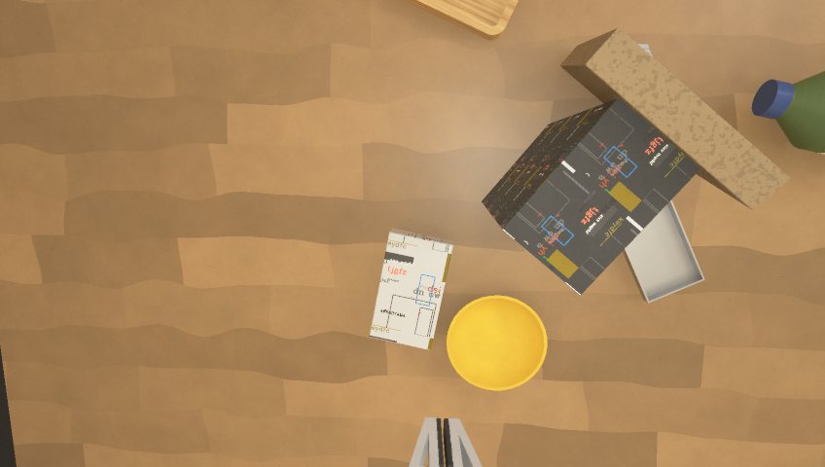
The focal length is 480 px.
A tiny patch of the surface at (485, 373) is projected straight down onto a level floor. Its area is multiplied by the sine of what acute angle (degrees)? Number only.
50

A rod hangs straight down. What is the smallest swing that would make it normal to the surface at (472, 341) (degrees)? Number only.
3

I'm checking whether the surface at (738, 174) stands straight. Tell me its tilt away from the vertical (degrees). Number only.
77

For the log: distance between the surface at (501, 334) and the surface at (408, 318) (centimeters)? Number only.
9.7

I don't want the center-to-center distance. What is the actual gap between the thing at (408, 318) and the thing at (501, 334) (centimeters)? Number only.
1.3

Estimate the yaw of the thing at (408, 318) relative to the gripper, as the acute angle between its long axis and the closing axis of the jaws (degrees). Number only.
81

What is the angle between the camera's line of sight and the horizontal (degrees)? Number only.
80

